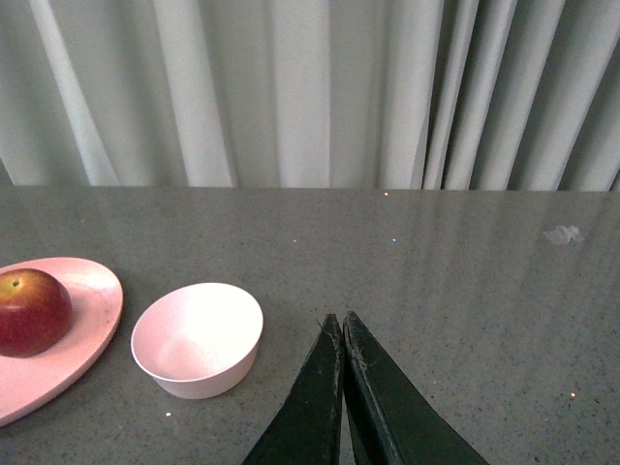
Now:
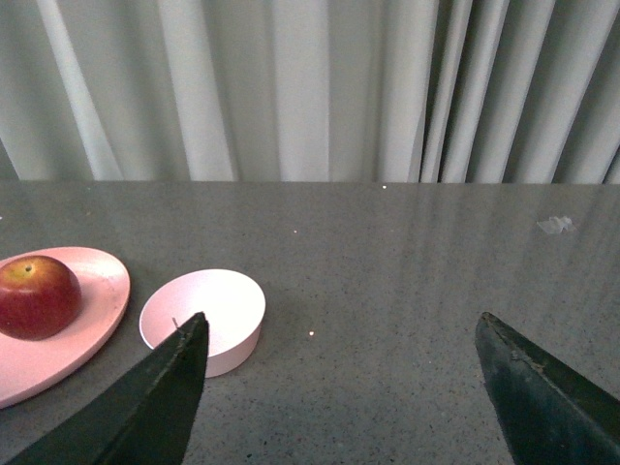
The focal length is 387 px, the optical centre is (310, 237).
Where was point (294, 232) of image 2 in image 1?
[294, 241]
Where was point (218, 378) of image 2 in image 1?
[213, 399]
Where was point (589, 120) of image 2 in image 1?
[597, 126]
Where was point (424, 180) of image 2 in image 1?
[427, 187]
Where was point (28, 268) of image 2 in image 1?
[15, 283]
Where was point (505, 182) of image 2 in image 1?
[510, 189]
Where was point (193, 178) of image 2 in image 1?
[190, 184]
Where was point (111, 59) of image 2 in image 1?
[107, 62]
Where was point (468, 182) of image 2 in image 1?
[472, 189]
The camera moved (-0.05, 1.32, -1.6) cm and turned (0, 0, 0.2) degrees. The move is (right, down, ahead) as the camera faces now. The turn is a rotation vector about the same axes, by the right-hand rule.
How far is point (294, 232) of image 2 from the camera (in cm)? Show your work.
Same point in image 1: (294, 241)
Lens distortion: small
Corrected for the turn = (294, 241) rotated by (0, 0, -0.2) degrees = (294, 241)
Shift in y = 241 - 232 = 9 px, too small to triangulate
Depth by eye ≈ 57.2 cm
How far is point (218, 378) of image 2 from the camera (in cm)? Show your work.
Same point in image 1: (213, 399)
Lens distortion: small
Corrected for the turn = (213, 399) rotated by (0, 0, -0.2) degrees = (214, 399)
Shift in y = 399 - 378 = 21 px
Pixels from centre = 399 - 237 = 162 px
Depth = (focal length × move down - pixels from centre × move ahead) / shift = (387 × 1.32 - 162 × (-1.6)) / 21 = (510.84 - (-259.2)) / 21 = 770.04 / 21 = 36.7 cm
